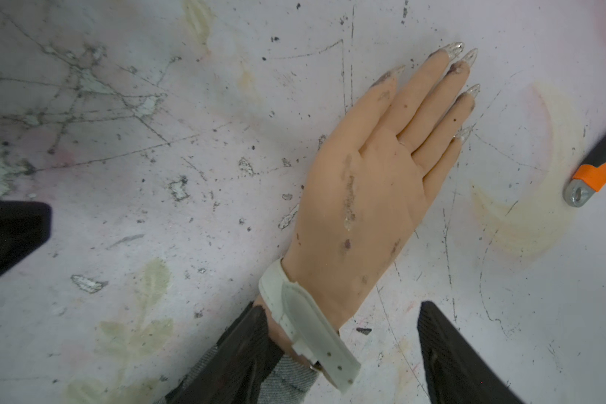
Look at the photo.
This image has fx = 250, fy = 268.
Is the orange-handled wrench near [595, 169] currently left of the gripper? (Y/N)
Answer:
N
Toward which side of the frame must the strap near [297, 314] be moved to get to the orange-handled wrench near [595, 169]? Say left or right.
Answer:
right
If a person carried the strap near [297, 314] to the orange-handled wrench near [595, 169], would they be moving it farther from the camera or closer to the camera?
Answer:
farther
